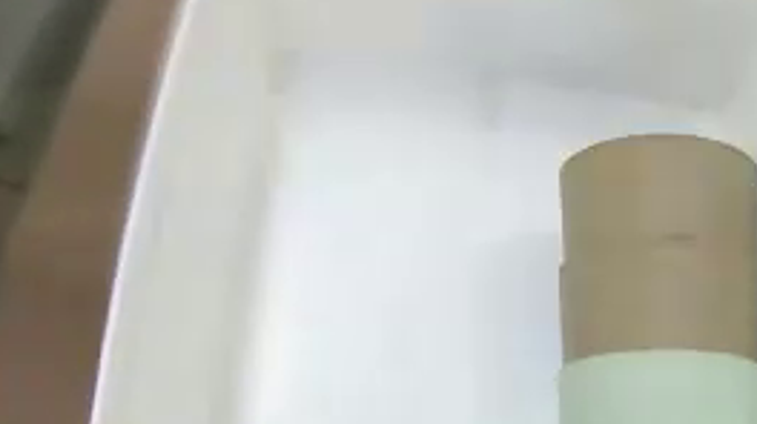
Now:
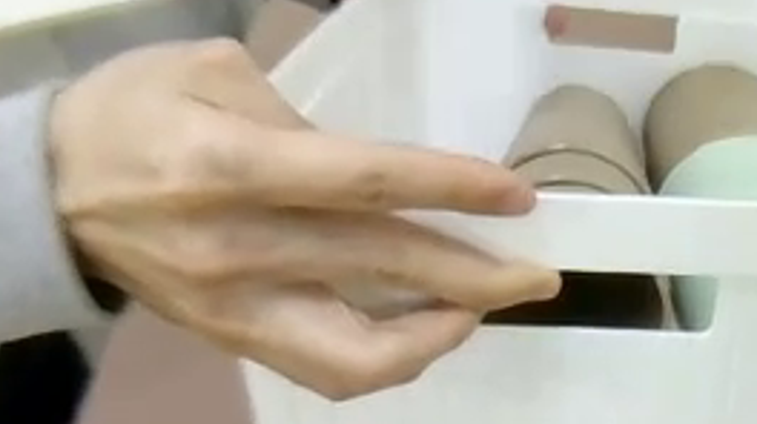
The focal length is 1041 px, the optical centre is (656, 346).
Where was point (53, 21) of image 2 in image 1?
out of view
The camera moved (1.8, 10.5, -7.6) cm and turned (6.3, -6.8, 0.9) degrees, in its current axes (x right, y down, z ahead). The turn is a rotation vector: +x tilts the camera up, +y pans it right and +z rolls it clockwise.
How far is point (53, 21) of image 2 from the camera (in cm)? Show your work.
Match in image 1: out of view, so can't triangulate
Estimated depth ≈ 102.8 cm
